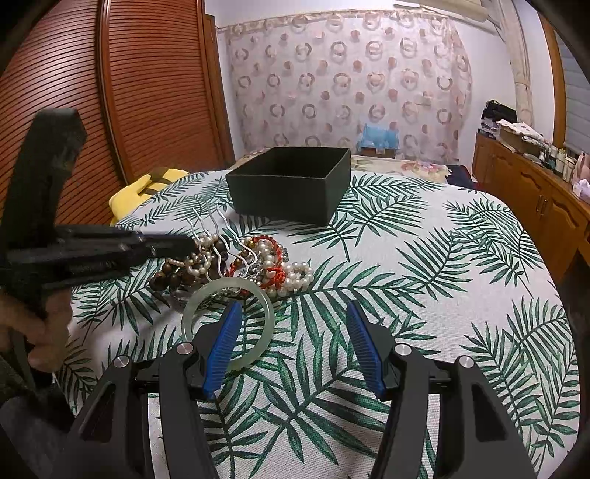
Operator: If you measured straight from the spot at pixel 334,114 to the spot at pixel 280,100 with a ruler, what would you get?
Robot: The distance is about 54 centimeters.
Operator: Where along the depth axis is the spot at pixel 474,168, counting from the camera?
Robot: Roughly 156 centimeters from the viewpoint.
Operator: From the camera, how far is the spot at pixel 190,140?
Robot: Roughly 107 centimeters from the viewpoint.
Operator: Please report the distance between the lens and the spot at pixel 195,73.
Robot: Somewhere near 94 centimeters.
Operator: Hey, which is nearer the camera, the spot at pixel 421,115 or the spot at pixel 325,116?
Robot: The spot at pixel 421,115, by the look of it.
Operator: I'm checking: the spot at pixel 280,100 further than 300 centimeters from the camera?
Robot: No.
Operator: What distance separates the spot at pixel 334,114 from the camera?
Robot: 181 centimeters or so.
